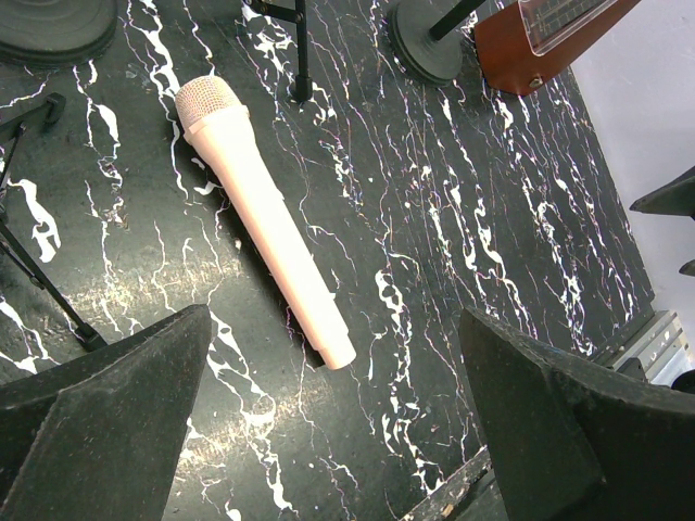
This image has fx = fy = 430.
### In this picture, the stand near <49, 113> is left of the gripper or right?
left

### How long is a straight line from the fingertips to the white microphone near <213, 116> (millimeters)? Digits only.
200

